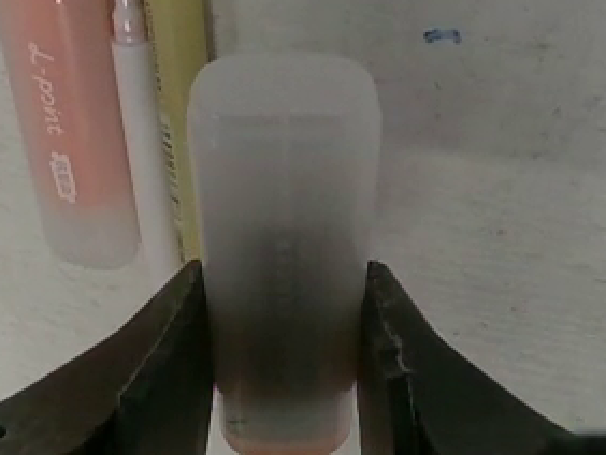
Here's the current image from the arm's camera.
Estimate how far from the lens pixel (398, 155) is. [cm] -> About 17.4 cm
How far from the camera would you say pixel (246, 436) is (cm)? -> About 14.5 cm
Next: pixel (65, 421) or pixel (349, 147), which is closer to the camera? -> Pixel (65, 421)
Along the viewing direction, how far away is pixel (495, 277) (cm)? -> About 18.5 cm
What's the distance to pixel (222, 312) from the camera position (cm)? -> About 13.0 cm
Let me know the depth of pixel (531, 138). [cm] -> About 16.2 cm
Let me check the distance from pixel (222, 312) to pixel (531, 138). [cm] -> About 7.2 cm
